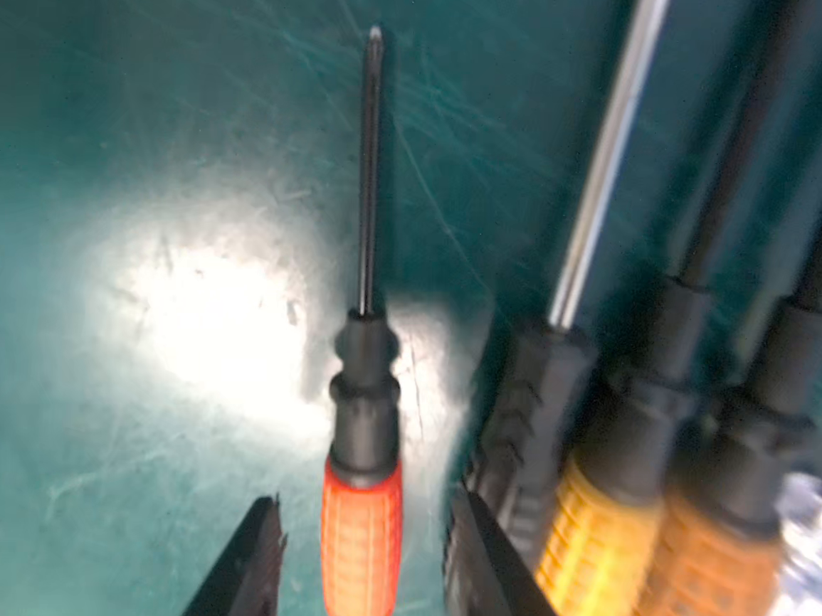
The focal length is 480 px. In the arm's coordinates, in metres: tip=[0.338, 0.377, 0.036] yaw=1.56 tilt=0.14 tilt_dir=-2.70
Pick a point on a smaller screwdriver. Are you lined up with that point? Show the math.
Smaller screwdriver: pixel (360, 505)
Spot straight below the gripper: (380, 532)
Offset right in the image ≈ -0.004 m
Offset up in the image ≈ 0.006 m
Image right, in the arm's axes = (cos(yaw), sin(yaw)) = (cos(1.56), sin(1.56)) = (0.011, 1.000)
Image up, in the arm's axes = (-sin(yaw), cos(yaw)) = (-1.000, 0.011)
Move = offset right * image right + offset up * image up = -0.004 * (0.011, 1.000) + 0.006 * (-1.000, 0.011) = (-0.006, -0.004) m
Goal = tip + move = (0.338, 0.377) + (-0.006, -0.004) = (0.332, 0.373) m
Distance to move = sqrt((-0.006)^2 + (-0.004)^2) = 0.007 m
Lined up (within 0.02 m)? 0.007 < 0.02, so yes
